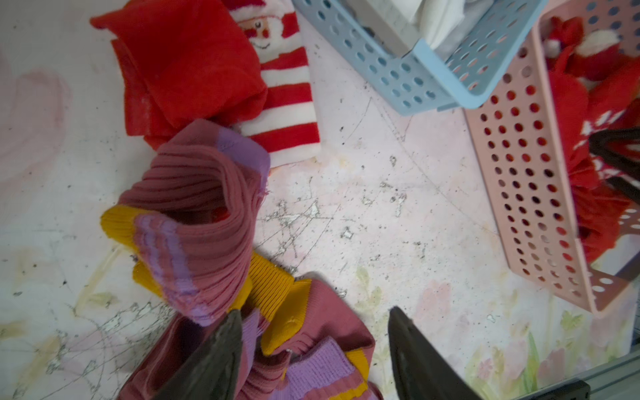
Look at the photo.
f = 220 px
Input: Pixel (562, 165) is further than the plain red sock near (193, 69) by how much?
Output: Close to 3.6 cm.
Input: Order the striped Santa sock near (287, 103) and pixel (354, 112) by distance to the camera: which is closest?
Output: Closer: the striped Santa sock near (287, 103)
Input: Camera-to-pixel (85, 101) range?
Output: The camera is 16.8 cm from pixel (85, 101).
